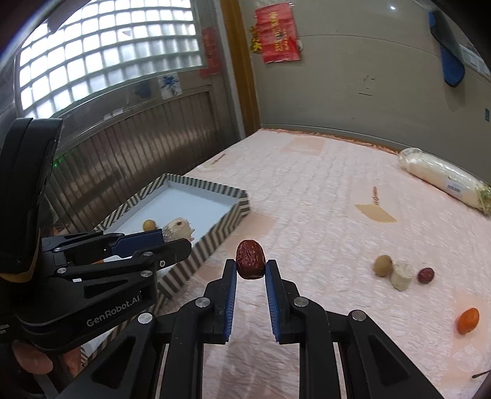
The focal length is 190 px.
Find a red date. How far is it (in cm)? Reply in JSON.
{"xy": [249, 258], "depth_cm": 12.7}
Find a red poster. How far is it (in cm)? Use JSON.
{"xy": [214, 67], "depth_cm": 54.0}
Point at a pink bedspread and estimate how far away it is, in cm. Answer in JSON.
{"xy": [306, 184], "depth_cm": 33.6}
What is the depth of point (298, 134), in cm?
56.7
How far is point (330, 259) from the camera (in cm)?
20.9
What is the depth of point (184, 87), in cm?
48.4
